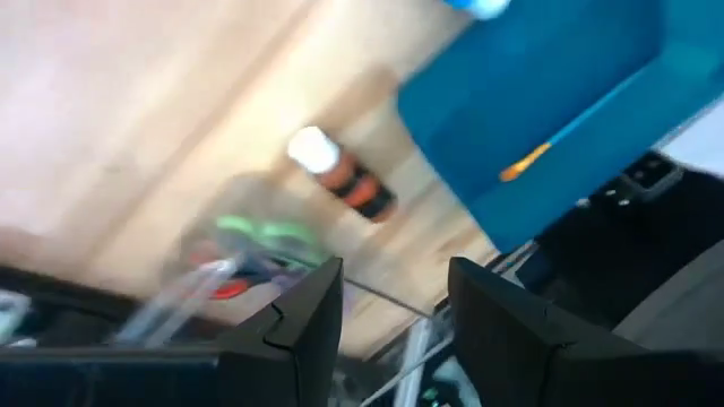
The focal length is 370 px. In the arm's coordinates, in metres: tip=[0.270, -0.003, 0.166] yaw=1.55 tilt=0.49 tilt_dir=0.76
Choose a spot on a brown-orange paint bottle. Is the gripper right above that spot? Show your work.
Brown-orange paint bottle: at (345, 176)
Where the gripper would land: (284, 74)
Gap right in the picture ~ 0.029 m
Gap up in the picture ~ -0.069 m
Picture right, in the arm's axes = (cos(yaw), sin(yaw)) = (cos(1.55), sin(1.55)) = (0.021, 1.000)
Picture up, in the arm's axes = (-sin(yaw), cos(yaw)) = (-1.000, 0.021)
Move = gap right * picture right + gap up * picture up = 0.029 * (0.021, 1.000) + (-0.069) * (-1.000, 0.021) = (0.070, 0.028) m
New position = tip + move = (0.270, -0.003) + (0.070, 0.028) = (0.340, 0.025) m
Distance to move = sqrt(0.070**2 + 0.028**2) = 0.075 m
Lined up (within 0.02 m)? 0.075 >= 0.02, so no
